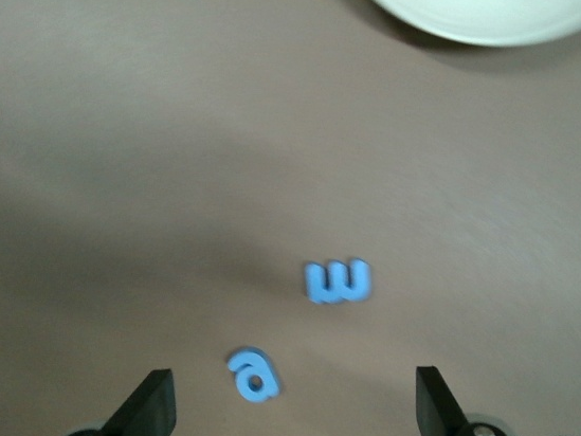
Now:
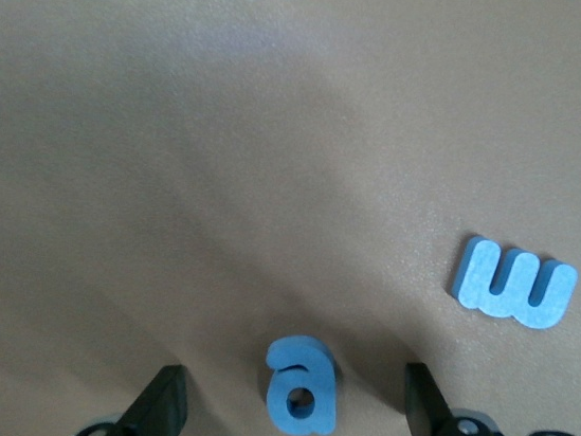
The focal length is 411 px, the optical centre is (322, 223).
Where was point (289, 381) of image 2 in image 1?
[244, 374]
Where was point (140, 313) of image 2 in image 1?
[157, 368]
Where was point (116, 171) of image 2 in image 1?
[118, 300]
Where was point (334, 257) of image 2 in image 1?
[244, 301]
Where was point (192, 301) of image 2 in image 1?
[181, 351]
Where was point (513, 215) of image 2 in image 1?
[328, 244]
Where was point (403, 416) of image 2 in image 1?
[316, 371]
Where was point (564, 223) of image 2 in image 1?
[357, 238]
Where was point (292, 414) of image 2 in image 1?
[253, 390]
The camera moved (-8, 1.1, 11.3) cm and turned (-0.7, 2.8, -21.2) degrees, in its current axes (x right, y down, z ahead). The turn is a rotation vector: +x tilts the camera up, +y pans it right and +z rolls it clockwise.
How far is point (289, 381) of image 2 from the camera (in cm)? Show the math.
Match in image 1: (244, 374)
Lens distortion: small
Without the rotation = (244, 374) rotated by (0.7, -2.8, 21.2) degrees = (175, 328)
Parallax in x = 175 - 289 = -114 px
Pixels from centre = 175 - 322 = -147 px
Depth = (focal length * move right - pixels from centre * move ahead) / parallax = (411 * (-8) - (-147) * 11.3) / (-114) = (-3288 - (-1661.1)) / (-114) = -1626.9 / (-114) = 14.3 cm
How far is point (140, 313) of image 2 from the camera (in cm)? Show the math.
Match in image 1: (157, 368)
Lens distortion: small
Without the rotation = (157, 368) rotated by (0.7, -2.8, 21.2) degrees = (93, 291)
Parallax in x = 93 - 140 = -47 px
Pixels from centre = 93 - 322 = -229 px
Depth = (focal length * move right - pixels from centre * move ahead) / parallax = (411 * (-8) - (-229) * 11.3) / (-47) = (-3288 - (-2587.7)) / (-47) = -700.3 / (-47) = 14.9 cm
